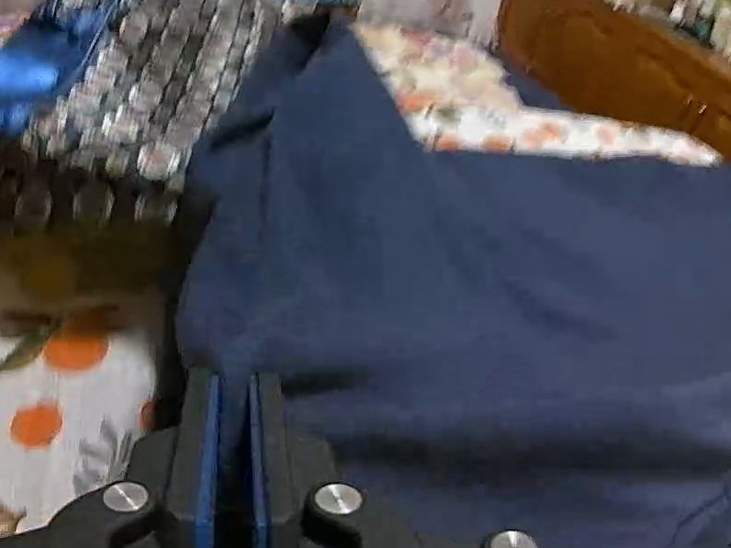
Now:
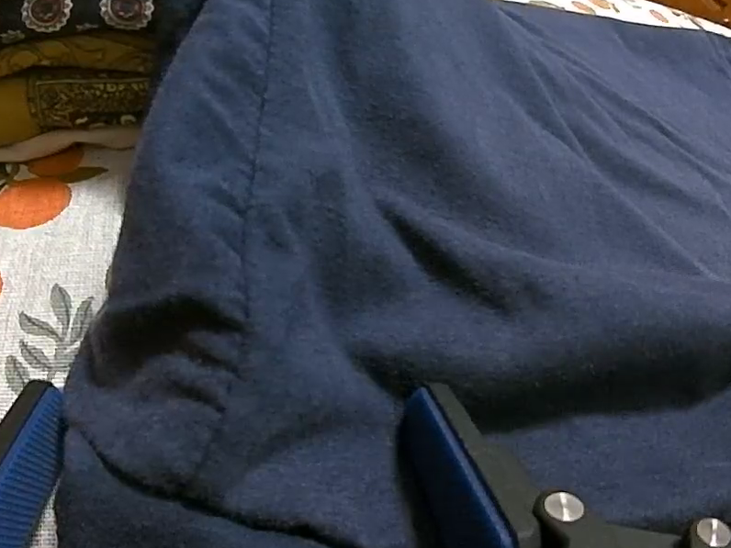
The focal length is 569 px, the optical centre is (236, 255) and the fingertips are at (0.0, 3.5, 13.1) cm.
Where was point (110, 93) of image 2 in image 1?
[138, 269]
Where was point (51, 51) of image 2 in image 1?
[94, 236]
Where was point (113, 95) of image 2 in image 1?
[140, 271]
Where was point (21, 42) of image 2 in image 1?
[71, 229]
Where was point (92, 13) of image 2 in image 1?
[129, 211]
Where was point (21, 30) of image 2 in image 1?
[72, 221]
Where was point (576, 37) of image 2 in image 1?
[517, 182]
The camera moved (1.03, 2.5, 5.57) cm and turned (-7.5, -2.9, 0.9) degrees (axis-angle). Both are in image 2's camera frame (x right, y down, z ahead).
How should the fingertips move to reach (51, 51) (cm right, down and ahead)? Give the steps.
Match in image 1: (94, 236)
Lens distortion: too large to triangulate
Depth by eye ≈ 14.9 cm
Right of the camera ≈ -5.3 cm
Down from the camera ≈ -5.8 cm
Offset = (right, down, depth) − fingertips = (-5.3, -5.8, 14.9) − (0.0, 3.5, 13.1) = (-5.3, -9.3, 1.8) cm
Between the fingers? no
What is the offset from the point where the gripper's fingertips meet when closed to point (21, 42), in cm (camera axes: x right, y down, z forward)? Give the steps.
Match in image 1: (71, 229)
Lens distortion: too large to triangulate
Depth by eye ≈ 14.7 cm
Right of the camera ≈ -6.2 cm
Down from the camera ≈ -6.1 cm
Offset = (right, down, depth) − fingertips = (-6.2, -6.1, 14.7) − (0.0, 3.5, 13.1) = (-6.2, -9.6, 1.6) cm
Between the fingers? no
